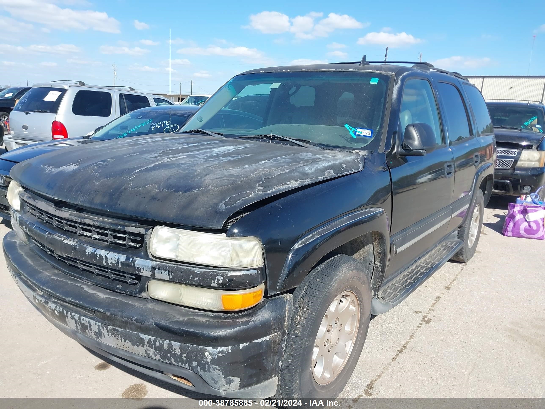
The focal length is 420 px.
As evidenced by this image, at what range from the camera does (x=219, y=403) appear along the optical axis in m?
2.44

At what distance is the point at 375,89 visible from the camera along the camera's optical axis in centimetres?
306

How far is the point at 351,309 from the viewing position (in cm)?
248

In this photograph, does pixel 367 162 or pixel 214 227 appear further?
pixel 367 162

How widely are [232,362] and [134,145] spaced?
1.72 meters

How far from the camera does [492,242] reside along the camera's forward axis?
6.01 meters

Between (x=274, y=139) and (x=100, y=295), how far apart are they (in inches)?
62.5

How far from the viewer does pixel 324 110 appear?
3076 mm

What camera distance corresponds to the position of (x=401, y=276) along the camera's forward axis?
339 cm

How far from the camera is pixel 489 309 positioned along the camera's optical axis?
3.85 metres

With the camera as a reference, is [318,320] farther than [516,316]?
No

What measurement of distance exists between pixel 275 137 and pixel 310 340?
1530 mm

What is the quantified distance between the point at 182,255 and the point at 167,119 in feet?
16.0

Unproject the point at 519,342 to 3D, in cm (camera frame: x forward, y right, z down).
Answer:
(329, 193, 108)

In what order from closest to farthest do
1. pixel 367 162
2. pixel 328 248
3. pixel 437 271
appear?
pixel 328 248 → pixel 367 162 → pixel 437 271

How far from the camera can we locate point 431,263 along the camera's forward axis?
378 cm

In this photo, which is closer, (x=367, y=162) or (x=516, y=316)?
(x=367, y=162)

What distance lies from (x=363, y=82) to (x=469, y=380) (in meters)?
2.18

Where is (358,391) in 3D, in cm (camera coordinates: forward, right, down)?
(261, 53, 116)

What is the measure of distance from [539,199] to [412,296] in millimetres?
4304

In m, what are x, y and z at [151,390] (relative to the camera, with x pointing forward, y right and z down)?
(2.56, -0.73, 1.13)

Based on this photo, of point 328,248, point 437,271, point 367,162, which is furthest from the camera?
point 437,271

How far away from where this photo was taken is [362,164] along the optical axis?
2.59 m
